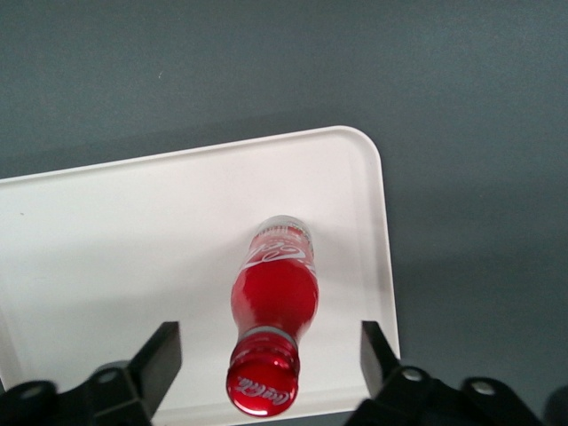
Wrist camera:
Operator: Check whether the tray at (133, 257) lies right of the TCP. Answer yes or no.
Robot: No
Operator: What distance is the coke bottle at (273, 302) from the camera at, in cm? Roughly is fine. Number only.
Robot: 17
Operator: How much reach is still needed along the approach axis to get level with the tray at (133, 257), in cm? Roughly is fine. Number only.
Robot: 16
